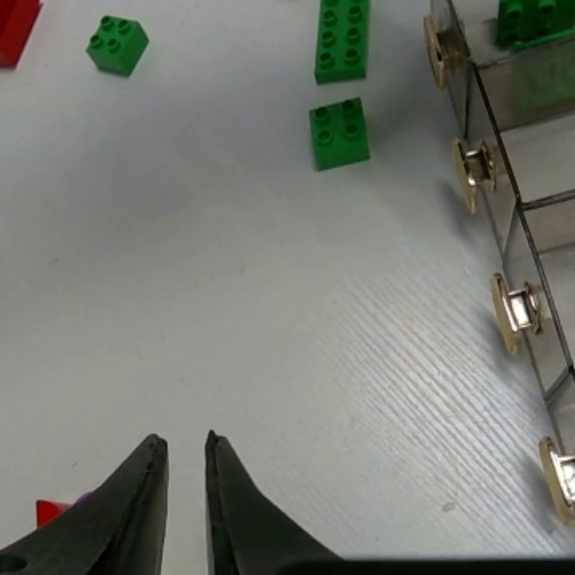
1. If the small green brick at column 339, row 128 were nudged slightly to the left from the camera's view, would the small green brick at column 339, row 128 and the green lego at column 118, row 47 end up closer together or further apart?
Closer together
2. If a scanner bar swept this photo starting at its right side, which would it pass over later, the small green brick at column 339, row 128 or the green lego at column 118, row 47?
The green lego
